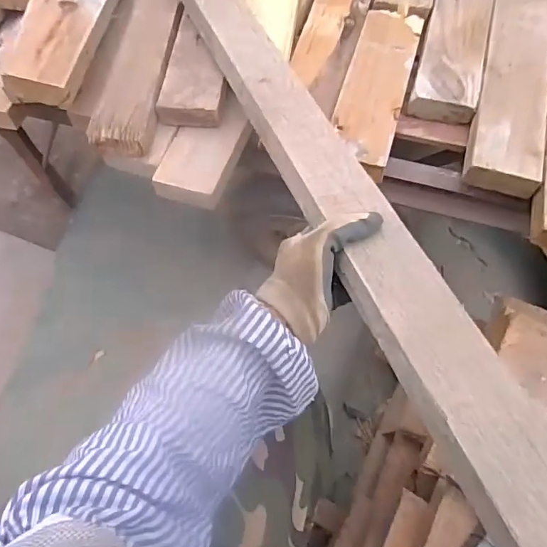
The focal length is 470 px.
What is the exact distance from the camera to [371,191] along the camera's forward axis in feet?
1.695

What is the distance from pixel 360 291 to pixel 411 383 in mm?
93

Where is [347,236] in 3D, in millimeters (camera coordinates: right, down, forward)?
(68, -36, 464)

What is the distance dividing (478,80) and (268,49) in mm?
304

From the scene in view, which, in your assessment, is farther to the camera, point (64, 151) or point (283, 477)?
point (64, 151)

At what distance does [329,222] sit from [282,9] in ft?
1.385

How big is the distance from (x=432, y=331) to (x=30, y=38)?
622 millimetres

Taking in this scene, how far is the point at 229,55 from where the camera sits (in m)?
0.583

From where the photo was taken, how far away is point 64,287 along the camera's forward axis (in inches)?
38.41

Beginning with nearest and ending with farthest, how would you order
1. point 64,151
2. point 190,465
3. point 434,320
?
point 190,465 → point 434,320 → point 64,151

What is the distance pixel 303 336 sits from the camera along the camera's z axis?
17.59 inches

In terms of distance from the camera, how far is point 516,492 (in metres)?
0.382

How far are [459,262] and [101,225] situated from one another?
0.896m

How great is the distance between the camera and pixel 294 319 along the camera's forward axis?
438 millimetres

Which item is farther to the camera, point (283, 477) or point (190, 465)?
point (283, 477)

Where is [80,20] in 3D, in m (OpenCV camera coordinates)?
(-0.279, -0.363, 0.645)

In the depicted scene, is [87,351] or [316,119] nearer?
[316,119]

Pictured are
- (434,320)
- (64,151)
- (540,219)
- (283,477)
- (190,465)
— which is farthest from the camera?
(64,151)

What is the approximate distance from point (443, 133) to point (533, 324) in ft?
0.988

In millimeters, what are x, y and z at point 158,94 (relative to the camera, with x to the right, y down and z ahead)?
(-163, -249, 641)

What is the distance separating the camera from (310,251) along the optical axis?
1.465 feet

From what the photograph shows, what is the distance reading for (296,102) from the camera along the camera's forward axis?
0.569 metres

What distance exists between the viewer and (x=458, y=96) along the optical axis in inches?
26.90
